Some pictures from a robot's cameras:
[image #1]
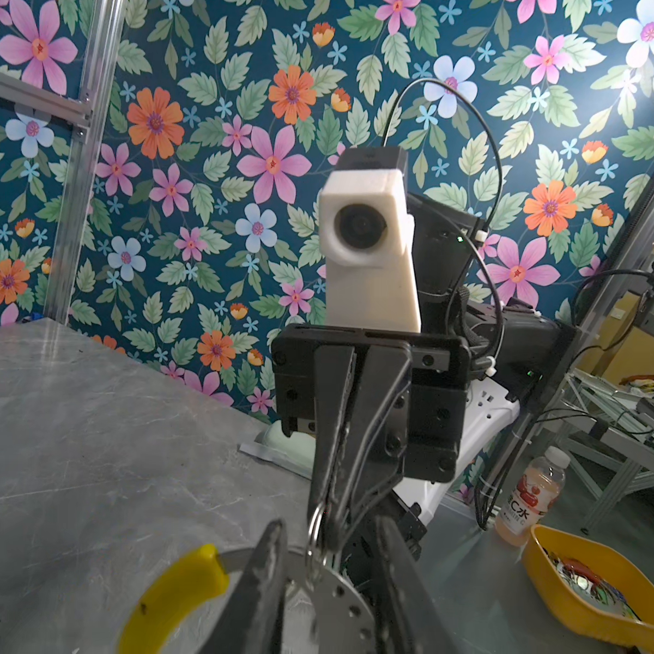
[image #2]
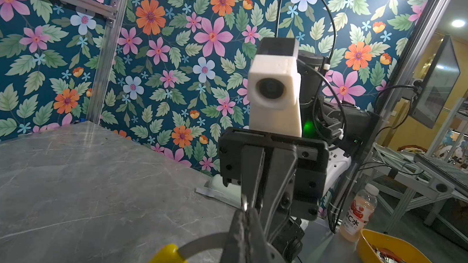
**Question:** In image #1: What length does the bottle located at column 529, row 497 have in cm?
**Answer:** The object referred to as the bottle located at column 529, row 497 is roughly 19.7 cm long.

